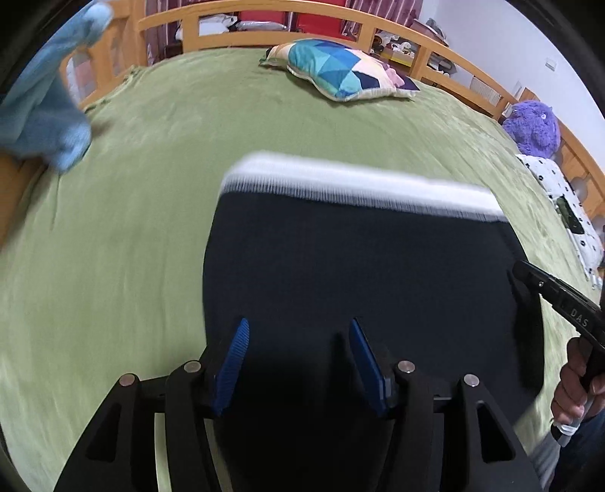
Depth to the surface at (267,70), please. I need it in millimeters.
464 mm.

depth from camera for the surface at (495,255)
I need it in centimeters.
16.6 cm.

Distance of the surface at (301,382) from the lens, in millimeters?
116 mm.

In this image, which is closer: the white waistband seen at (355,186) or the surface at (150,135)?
The white waistband seen at (355,186).

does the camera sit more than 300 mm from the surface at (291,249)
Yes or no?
No.

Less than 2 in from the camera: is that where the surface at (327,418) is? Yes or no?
No.

